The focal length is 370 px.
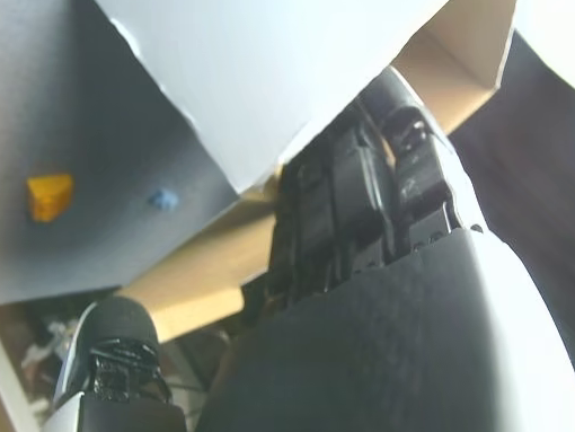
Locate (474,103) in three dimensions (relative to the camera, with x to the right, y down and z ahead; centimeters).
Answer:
(14.2, -8.6, 28.2)

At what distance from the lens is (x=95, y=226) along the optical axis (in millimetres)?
401

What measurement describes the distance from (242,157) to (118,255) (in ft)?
1.29

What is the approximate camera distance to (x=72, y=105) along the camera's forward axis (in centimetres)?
27.2

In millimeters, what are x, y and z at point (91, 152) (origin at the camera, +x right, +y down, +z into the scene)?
(-163, -53, 317)

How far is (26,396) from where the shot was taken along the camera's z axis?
22.69 inches

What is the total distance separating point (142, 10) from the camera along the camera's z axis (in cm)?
17.6

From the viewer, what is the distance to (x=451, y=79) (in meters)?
0.28

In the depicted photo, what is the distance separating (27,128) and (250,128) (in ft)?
0.67

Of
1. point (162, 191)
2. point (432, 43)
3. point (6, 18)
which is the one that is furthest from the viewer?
point (162, 191)

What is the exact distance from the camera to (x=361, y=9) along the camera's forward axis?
127 millimetres

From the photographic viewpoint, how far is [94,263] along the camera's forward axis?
0.46m

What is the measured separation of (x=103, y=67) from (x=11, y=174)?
11.0 cm

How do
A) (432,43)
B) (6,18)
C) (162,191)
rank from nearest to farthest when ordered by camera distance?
(6,18) → (432,43) → (162,191)

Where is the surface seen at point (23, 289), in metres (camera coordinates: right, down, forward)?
(-0.288, 0.080, 0.409)

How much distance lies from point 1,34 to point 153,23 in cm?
10.4

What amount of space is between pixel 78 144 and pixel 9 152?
4.7cm

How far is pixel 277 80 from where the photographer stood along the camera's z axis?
0.14 metres

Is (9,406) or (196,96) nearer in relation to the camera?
(196,96)

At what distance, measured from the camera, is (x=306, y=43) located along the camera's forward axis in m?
0.14

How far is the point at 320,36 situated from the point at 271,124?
35 millimetres

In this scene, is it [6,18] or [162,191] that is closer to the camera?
[6,18]

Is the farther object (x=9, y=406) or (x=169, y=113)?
(x=9, y=406)
